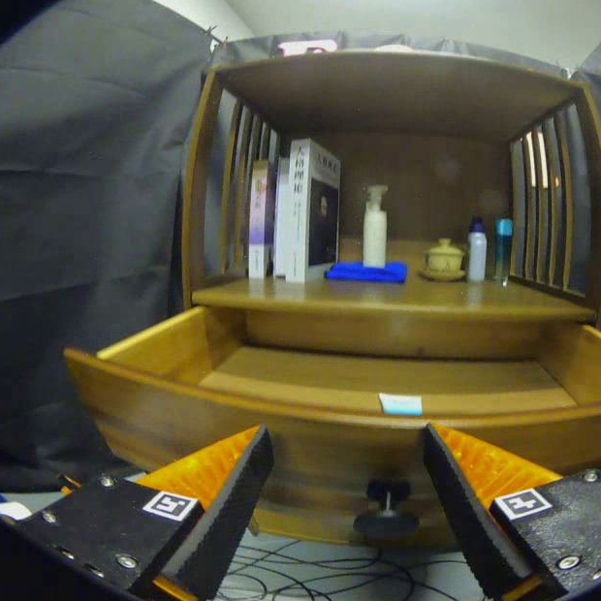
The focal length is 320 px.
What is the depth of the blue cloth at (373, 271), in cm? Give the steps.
True span ≈ 13.8 cm
Edges: (327, 271), (406, 271)
Apparent span = 406 - 327 = 79 px
Depth = focal length * true span / apparent span = 320 * 13.8 / 79 = 55.9 cm
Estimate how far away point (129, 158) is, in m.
0.76
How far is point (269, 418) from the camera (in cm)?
14.4
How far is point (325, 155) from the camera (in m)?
0.52
